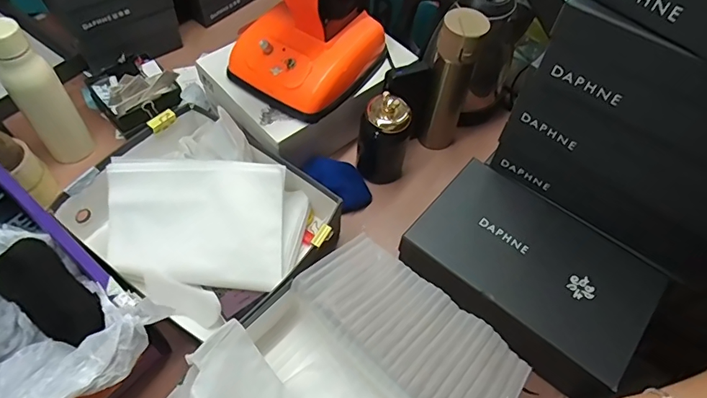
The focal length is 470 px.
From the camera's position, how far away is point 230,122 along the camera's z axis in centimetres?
68.0

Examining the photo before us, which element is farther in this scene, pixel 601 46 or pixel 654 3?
pixel 601 46

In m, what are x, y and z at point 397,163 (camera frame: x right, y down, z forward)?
(0.071, -0.058, 0.774)

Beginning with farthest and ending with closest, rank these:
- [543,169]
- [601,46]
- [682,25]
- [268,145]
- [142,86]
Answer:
1. [142,86]
2. [268,145]
3. [543,169]
4. [601,46]
5. [682,25]

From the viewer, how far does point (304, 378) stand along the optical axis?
23.70 inches

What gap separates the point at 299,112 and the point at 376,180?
174 millimetres

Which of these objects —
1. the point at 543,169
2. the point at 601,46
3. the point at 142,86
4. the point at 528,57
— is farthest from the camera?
the point at 528,57

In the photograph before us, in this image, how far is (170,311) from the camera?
0.49 meters

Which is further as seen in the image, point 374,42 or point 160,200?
point 374,42

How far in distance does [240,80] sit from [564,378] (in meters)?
0.63

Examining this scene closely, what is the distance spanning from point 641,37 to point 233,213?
0.49 metres

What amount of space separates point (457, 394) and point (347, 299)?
0.16m

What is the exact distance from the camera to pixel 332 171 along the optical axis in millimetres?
730

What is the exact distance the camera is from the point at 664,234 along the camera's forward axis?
1.877ft

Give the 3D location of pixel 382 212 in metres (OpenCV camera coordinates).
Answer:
(0.047, 0.021, 0.765)

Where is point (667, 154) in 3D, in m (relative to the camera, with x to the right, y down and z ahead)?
(0.321, -0.045, 0.485)

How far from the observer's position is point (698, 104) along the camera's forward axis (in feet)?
1.42

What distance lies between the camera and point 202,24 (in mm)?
975

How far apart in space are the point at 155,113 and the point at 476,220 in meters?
0.50

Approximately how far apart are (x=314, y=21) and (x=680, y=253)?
1.818 ft

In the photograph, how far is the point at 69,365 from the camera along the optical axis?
462mm

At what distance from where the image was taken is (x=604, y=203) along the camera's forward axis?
23.69 inches

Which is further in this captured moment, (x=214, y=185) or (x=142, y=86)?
(x=142, y=86)
